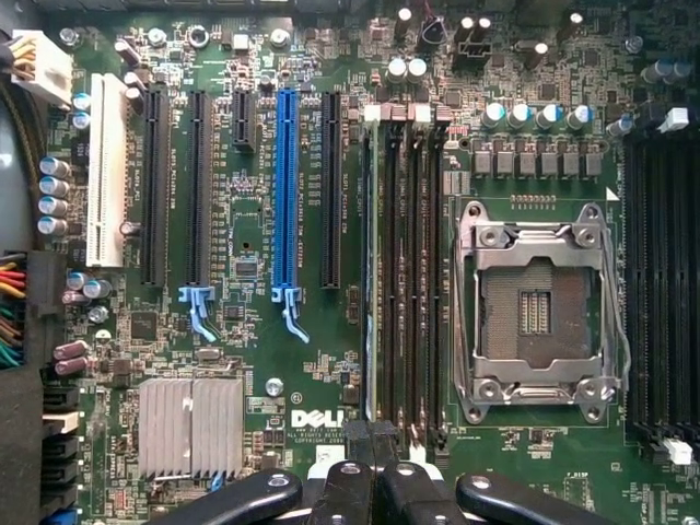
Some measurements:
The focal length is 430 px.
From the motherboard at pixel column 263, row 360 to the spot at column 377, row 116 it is 12.1 cm.
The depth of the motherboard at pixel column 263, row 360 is 20.1 cm.
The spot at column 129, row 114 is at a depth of 20.3 cm.
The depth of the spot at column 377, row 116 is 18.5 cm.
